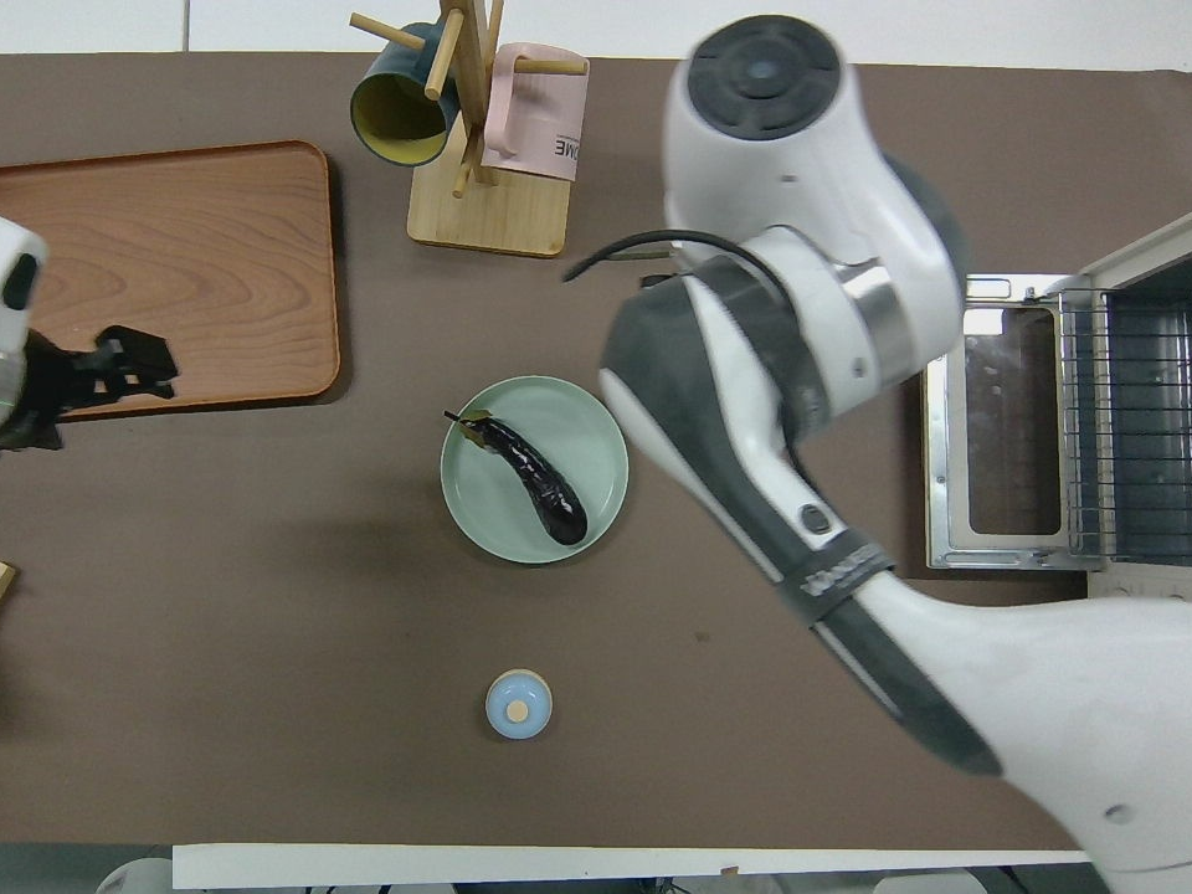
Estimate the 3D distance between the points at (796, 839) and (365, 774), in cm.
42.0
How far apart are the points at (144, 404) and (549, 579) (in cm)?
43.9
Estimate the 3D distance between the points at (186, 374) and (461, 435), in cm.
28.0
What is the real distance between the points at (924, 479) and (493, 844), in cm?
54.6
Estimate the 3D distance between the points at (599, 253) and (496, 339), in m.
0.14
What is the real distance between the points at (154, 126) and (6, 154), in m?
0.15
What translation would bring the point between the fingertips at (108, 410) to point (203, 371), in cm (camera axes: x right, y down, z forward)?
-1.9, -4.8, 21.7
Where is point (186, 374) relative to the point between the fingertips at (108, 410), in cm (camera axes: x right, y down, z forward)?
-3.5, -4.5, 21.8
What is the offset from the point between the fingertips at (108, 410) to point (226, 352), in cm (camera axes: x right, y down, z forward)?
0.4, -6.8, 22.0
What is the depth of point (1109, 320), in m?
0.82
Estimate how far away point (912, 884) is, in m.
0.89
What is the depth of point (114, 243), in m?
0.87
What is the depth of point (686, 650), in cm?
83.7
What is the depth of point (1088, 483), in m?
0.81
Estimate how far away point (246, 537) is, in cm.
84.3
